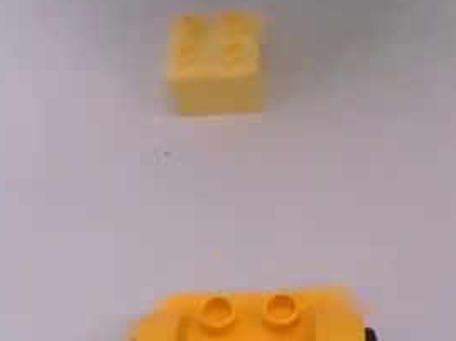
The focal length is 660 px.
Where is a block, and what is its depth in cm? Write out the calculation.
Position in the image: (213, 53)
Endpoints: (212, 16), (215, 114)
Size in pixels = √((215 − 212)² + (114 − 16)²) = 98 px
Physical size ≈ 3.7 cm
Distance = focal length × physical size / size in pixels = 660 × 3.7 / 98 = 24.9 cm
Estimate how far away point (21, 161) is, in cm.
23.2
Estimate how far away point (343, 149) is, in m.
0.23
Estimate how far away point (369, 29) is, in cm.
27.0
